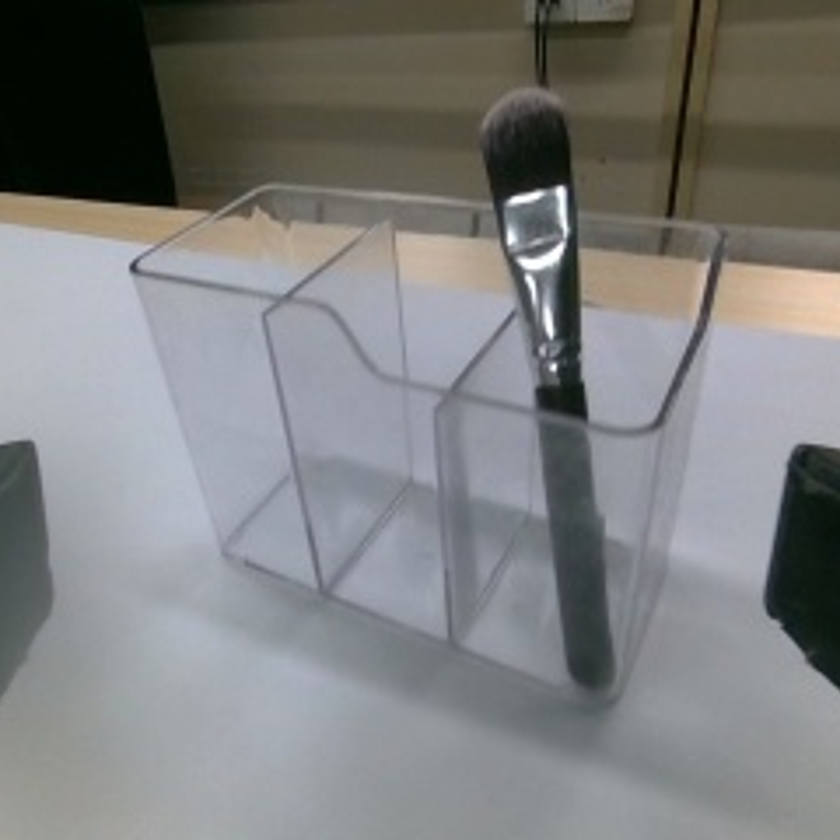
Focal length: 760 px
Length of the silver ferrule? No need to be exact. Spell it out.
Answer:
Four centimetres.
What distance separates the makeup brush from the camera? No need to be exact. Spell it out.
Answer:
Seventeen centimetres.
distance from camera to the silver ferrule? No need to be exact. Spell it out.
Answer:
Eighteen centimetres.
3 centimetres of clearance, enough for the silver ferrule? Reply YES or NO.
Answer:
YES.
